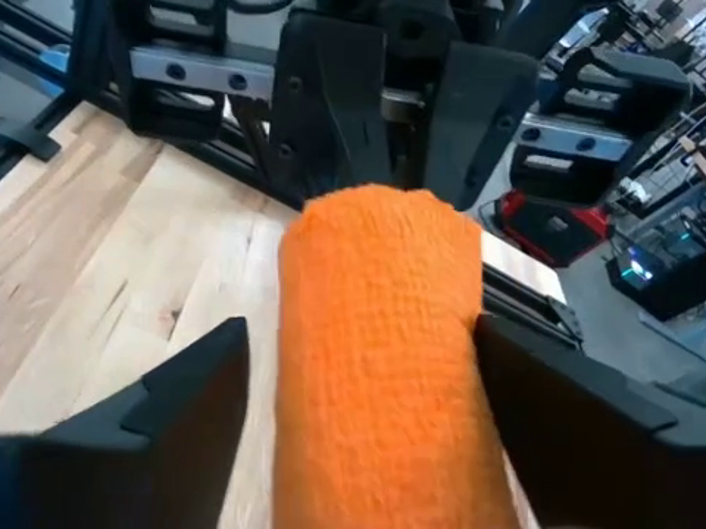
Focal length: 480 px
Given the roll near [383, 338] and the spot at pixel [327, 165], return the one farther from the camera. the spot at pixel [327, 165]
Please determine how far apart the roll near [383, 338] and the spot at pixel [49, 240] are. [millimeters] around 389 millimeters
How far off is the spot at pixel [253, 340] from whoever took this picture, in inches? around 17 inches
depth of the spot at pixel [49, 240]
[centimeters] around 38 centimeters
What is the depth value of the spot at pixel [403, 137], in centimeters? around 17 centimeters
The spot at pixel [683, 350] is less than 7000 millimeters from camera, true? yes
